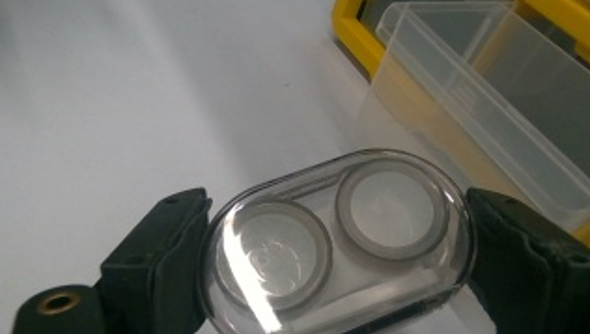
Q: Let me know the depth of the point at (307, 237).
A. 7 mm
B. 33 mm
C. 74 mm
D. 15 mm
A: C.
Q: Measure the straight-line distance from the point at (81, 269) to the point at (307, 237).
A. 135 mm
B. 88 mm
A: A.
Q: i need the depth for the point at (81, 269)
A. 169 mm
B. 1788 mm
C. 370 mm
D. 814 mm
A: A.
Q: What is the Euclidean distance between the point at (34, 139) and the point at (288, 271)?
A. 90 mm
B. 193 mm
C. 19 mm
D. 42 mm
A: B.
